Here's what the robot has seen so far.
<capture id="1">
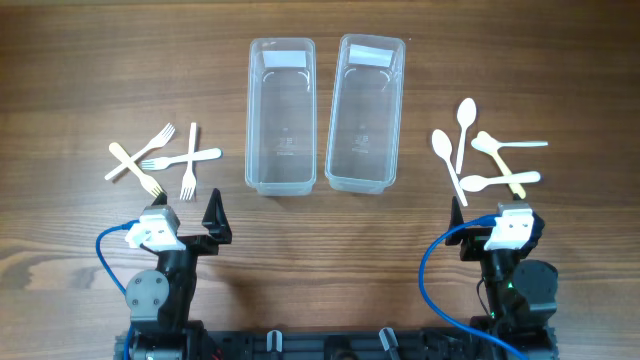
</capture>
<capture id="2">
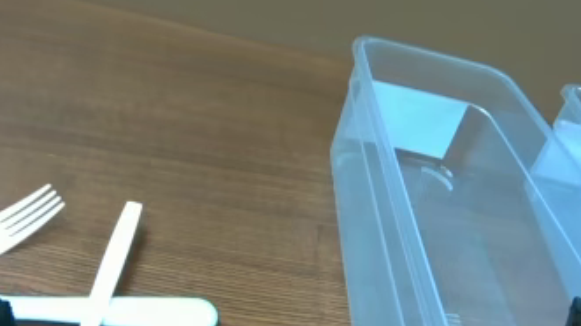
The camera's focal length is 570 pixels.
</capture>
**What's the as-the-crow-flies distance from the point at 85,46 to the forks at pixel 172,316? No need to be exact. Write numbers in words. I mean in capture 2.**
three hundred four millimetres

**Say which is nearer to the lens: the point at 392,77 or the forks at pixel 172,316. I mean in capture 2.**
the forks at pixel 172,316

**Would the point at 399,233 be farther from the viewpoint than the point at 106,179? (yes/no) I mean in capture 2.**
no

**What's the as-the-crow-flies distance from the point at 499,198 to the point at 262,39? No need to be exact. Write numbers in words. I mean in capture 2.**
three hundred two millimetres

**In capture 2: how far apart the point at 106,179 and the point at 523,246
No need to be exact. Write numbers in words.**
two hundred ninety-three millimetres

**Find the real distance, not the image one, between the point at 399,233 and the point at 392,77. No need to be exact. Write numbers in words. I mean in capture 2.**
two hundred nine millimetres

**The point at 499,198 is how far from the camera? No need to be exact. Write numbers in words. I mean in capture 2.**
four hundred forty-two millimetres

